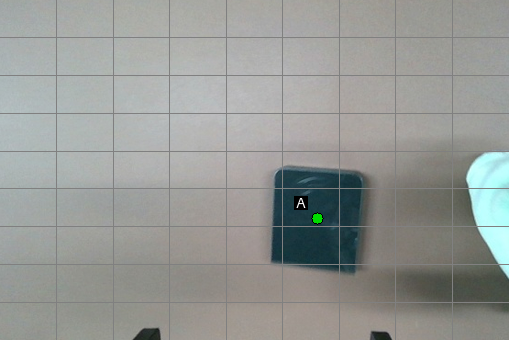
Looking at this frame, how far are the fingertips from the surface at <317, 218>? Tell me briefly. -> About 14.5 cm.
